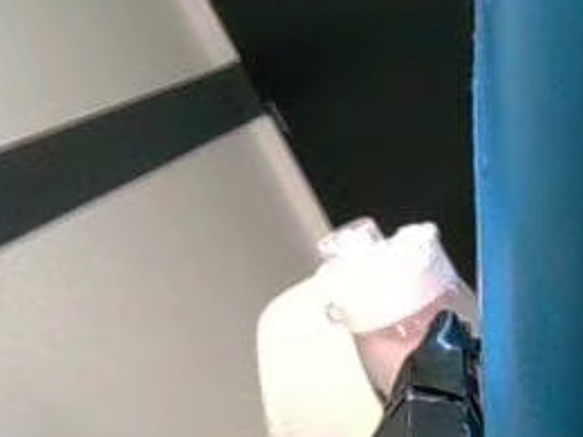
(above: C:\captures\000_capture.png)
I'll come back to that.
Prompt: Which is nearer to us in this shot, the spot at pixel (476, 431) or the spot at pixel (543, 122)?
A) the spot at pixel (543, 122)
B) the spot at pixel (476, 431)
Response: A) the spot at pixel (543, 122)

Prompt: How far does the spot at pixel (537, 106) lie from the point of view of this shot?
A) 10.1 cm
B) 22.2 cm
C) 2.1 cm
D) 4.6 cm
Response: D) 4.6 cm

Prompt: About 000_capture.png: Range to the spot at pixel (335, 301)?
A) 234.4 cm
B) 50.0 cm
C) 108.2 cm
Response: B) 50.0 cm

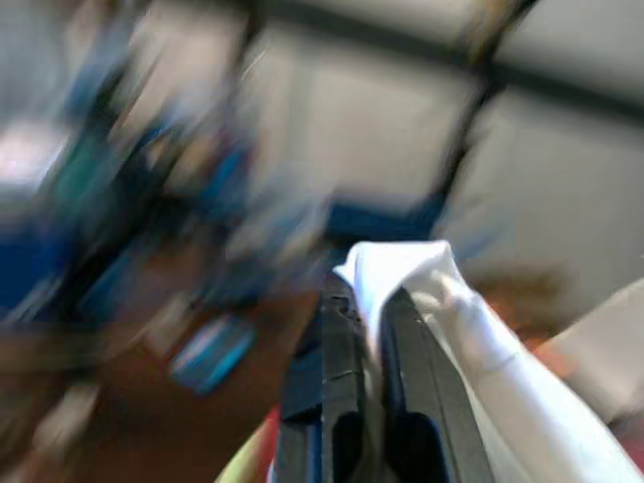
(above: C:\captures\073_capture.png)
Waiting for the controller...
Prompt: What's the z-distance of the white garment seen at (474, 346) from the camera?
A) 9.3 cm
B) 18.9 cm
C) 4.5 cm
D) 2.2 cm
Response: A) 9.3 cm

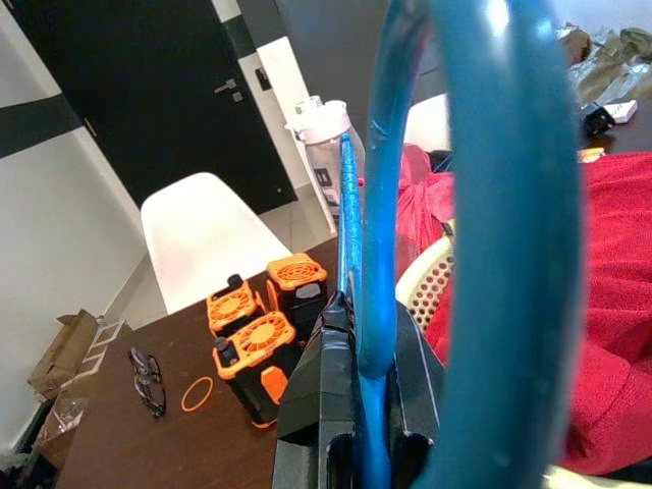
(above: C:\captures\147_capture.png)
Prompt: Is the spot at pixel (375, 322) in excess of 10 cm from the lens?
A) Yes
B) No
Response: B) No

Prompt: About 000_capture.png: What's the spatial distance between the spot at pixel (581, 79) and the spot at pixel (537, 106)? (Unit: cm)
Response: 0.3 cm

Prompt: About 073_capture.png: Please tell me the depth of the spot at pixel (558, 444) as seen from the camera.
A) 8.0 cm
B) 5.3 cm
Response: A) 8.0 cm

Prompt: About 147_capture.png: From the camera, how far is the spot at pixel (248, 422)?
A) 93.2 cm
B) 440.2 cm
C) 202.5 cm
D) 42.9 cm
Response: D) 42.9 cm

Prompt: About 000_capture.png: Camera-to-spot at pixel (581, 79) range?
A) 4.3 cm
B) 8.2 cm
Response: A) 4.3 cm

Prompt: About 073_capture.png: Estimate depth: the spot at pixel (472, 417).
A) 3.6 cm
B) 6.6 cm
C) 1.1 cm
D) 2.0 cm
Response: B) 6.6 cm

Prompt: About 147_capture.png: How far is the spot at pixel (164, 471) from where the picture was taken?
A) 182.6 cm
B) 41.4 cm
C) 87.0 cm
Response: B) 41.4 cm

